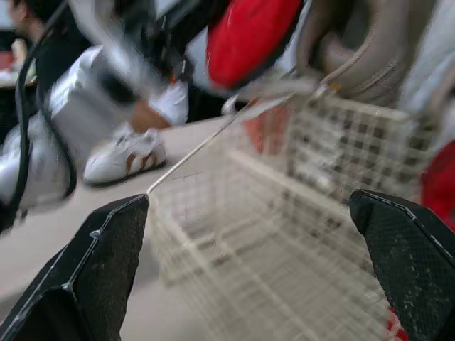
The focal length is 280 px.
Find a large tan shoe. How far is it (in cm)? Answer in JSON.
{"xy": [356, 64], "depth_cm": 18.9}
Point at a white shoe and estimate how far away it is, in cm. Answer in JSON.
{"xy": [133, 153], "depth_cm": 47.5}
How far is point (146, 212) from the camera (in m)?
0.10
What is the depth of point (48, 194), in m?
0.22
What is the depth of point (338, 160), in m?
0.24
